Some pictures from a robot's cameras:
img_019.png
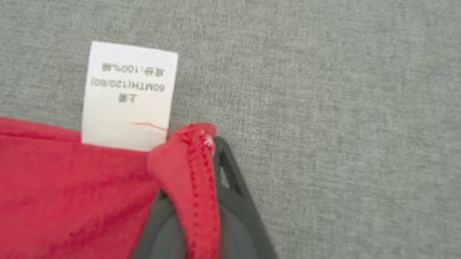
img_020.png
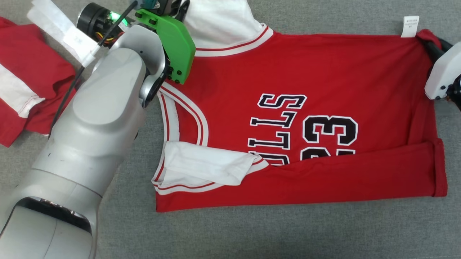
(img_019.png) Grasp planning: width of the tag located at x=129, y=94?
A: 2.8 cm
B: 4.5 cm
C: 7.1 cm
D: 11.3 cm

A

